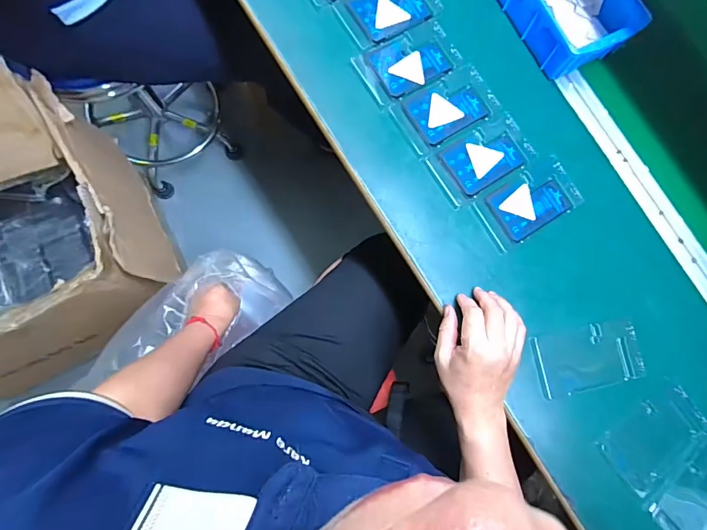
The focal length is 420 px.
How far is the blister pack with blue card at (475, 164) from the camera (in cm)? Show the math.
Edge pixels: (447, 176), (511, 135)
True size: about 9.3 cm
Size in pixels = sqrt((511 - 447)^2 + (176 - 135)^2) = 76 px
Distance from the camera = focal length * true size / size in pixels = 420 * 9.3 / 76 = 51.4 cm
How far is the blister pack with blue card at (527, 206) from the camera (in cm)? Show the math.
Edge pixels: (492, 219), (563, 173)
True size: about 10.3 cm
Size in pixels = sqrt((563 - 492)^2 + (219 - 173)^2) = 85 px
Distance from the camera = focal length * true size / size in pixels = 420 * 10.3 / 85 = 50.9 cm
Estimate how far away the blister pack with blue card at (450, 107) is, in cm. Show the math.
Edge pixels: (412, 127), (477, 90)
True size: about 9.2 cm
Size in pixels = sqrt((477 - 412)^2 + (127 - 90)^2) = 75 px
Distance from the camera = focal length * true size / size in pixels = 420 * 9.2 / 75 = 51.5 cm
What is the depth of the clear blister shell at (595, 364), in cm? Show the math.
Edge pixels: (537, 371), (639, 347)
True size: about 12.3 cm
Size in pixels = sqrt((639 - 537)^2 + (371 - 347)^2) = 105 px
Distance from the camera = focal length * true size / size in pixels = 420 * 12.3 / 105 = 49.2 cm
